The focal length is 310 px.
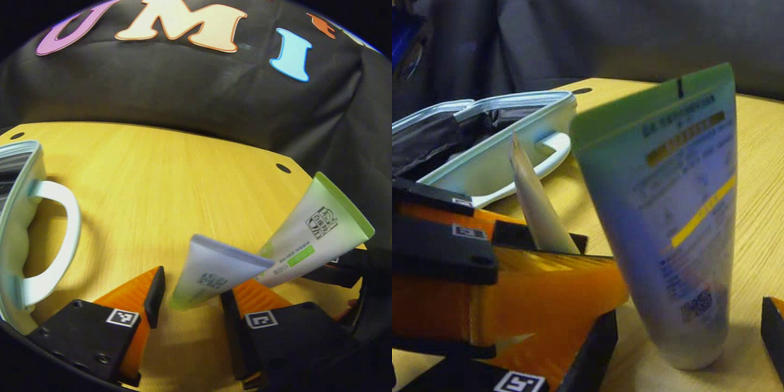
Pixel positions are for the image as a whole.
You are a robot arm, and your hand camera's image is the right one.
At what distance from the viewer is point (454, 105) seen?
54.7 centimetres

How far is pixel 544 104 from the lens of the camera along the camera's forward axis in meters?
0.426

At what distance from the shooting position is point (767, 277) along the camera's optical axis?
0.552 feet

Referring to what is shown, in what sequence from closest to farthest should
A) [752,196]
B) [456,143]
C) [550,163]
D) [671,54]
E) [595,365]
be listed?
[595,365], [752,196], [550,163], [456,143], [671,54]

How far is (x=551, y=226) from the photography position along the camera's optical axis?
153mm

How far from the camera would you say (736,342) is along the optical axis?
13.5 cm

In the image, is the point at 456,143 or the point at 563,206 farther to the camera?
the point at 456,143

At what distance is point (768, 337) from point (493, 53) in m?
1.265

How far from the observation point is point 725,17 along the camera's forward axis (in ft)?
1.451

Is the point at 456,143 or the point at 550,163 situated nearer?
the point at 550,163

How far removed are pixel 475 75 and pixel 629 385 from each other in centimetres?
120.0

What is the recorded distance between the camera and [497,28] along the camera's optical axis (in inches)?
38.91

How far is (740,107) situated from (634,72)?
34.7 cm

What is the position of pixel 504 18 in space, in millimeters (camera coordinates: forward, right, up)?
(948, -399, 747)

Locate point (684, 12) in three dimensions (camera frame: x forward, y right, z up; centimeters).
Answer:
(50.2, 17.1, 44.4)

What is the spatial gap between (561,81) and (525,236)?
2.983 feet

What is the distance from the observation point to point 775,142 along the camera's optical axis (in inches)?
12.93
